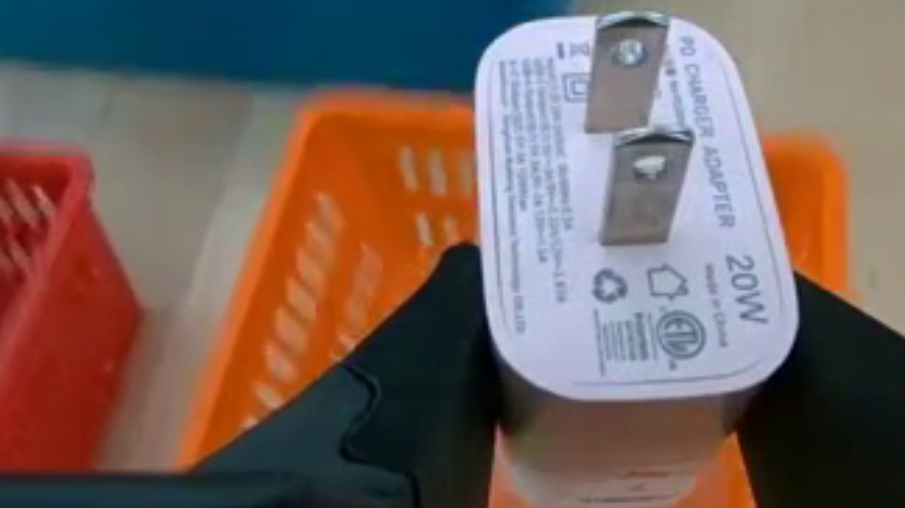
Give your best guess for how wide the white wall-plug adapter @ [641, 294] is. -> 2.7 centimetres
What's the depth to the white wall-plug adapter @ [641, 294]? -> 7.9 centimetres
